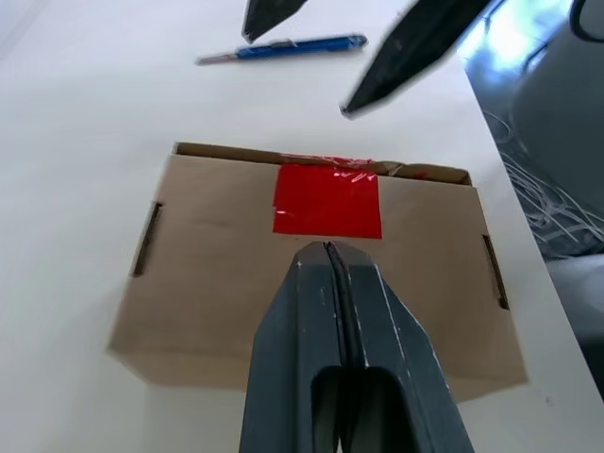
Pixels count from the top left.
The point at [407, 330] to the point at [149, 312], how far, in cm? Roughly 8.0 centimetres
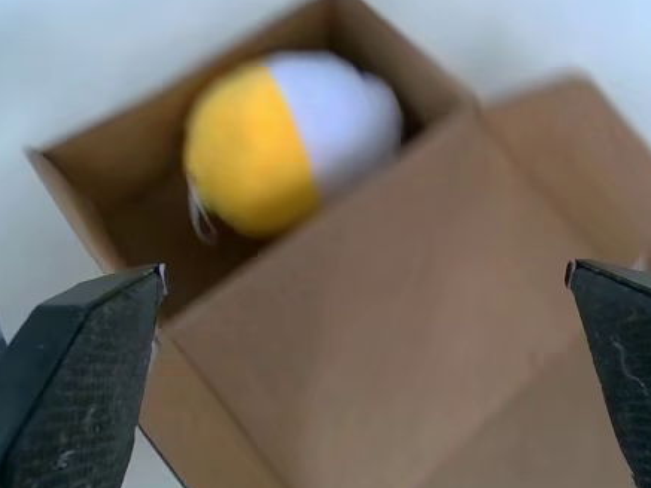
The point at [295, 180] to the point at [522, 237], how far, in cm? Roughly 8.6 centimetres
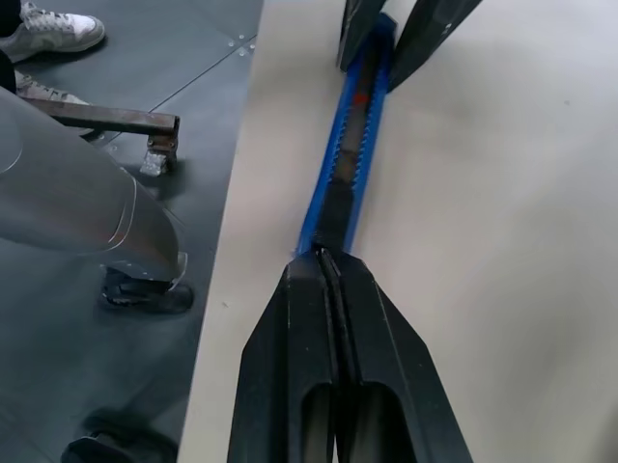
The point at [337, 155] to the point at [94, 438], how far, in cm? Roughly 76.8 centimetres
